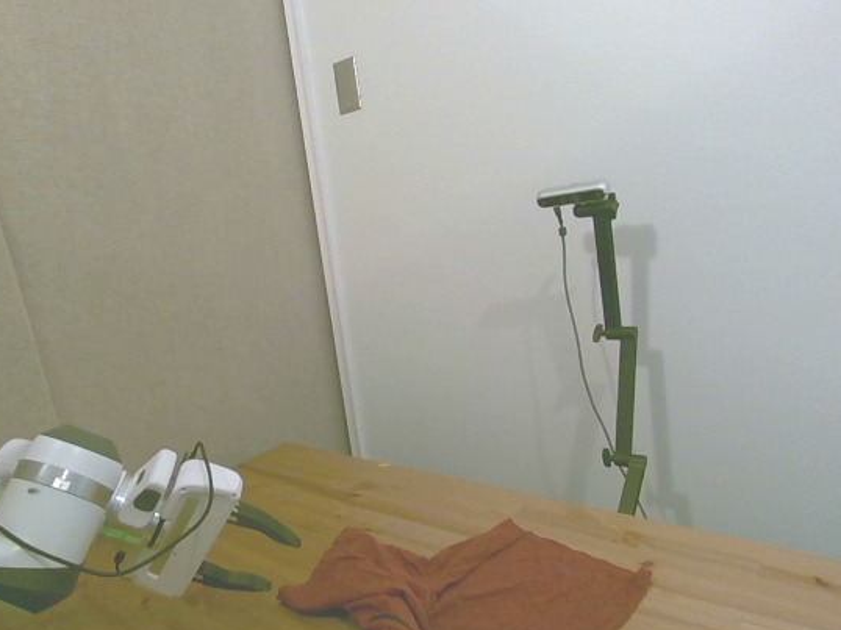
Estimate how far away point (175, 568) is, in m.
0.755
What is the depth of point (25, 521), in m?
0.568
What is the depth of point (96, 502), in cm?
61.0
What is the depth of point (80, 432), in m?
0.623
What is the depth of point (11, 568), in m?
0.547
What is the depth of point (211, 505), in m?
0.710
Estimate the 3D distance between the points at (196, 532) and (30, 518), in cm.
19.9
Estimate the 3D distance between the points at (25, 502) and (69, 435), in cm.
7.3
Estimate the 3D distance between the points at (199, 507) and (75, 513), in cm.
14.8
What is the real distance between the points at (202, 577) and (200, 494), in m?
0.144
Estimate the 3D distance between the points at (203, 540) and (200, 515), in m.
0.040
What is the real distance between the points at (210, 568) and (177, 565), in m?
0.043
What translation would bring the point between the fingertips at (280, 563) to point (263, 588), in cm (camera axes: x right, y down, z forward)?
-2.3, 3.4, 0.5
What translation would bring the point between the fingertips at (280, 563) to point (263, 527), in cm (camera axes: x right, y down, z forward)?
-1.4, -5.8, -4.5
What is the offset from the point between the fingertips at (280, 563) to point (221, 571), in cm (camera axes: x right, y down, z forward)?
-7.5, 0.8, -0.7
